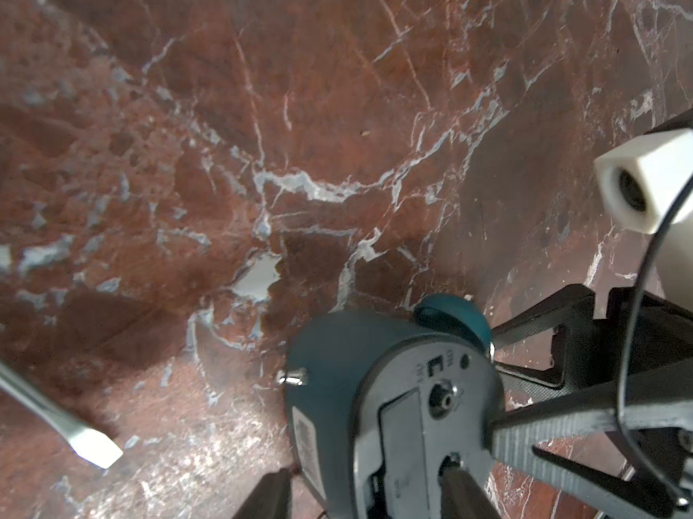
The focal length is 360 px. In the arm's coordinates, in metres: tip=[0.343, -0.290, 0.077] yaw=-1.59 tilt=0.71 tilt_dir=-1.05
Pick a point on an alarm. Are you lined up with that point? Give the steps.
Alarm: pixel (332, 368)
Spot straight below the gripper: (320, 447)
Gap right in the picture ~ 0.010 m
Gap up in the picture ~ 0.020 m
Picture right, in the arm's axes = (cos(yaw), sin(yaw)) = (cos(-1.59), sin(-1.59)) = (-0.019, -1.000)
Picture up, in the arm's axes = (-sin(yaw), cos(yaw)) = (1.000, -0.019)
Move = gap right * picture right + gap up * picture up = 0.010 * (-0.019, -1.000) + 0.020 * (1.000, -0.019) = (0.020, -0.010) m
Goal = tip + move = (0.343, -0.290) + (0.020, -0.010) = (0.363, -0.300) m
Distance to move = sqrt(0.020**2 + (-0.010)**2) = 0.022 m
Lined up (within 0.02 m)? 0.022 >= 0.02, so no
